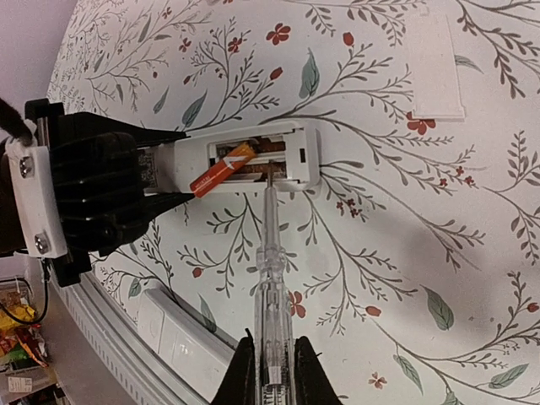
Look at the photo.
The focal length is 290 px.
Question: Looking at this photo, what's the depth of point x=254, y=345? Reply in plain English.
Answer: Roughly 80 mm.

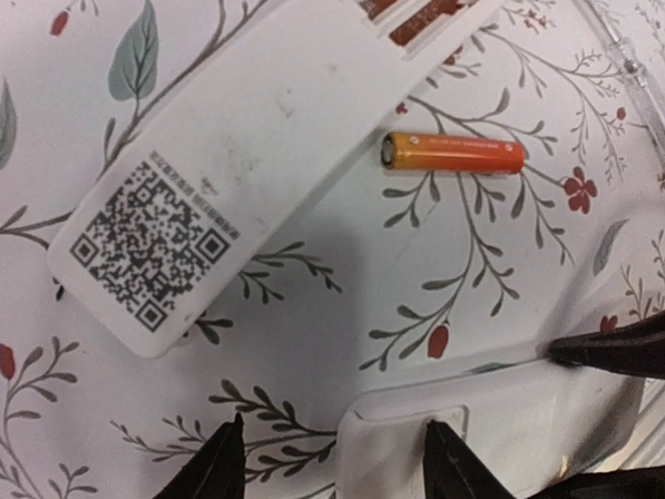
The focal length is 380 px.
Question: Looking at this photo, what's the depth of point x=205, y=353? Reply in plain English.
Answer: Roughly 95 mm.

